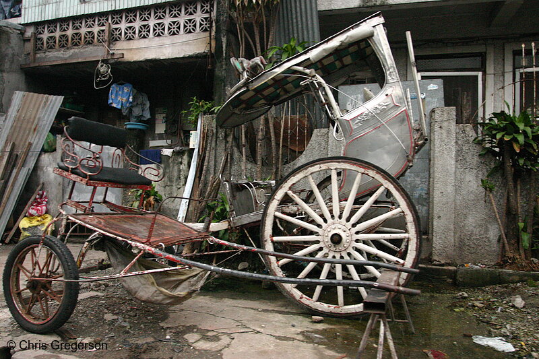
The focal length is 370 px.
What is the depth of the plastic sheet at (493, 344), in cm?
280.9
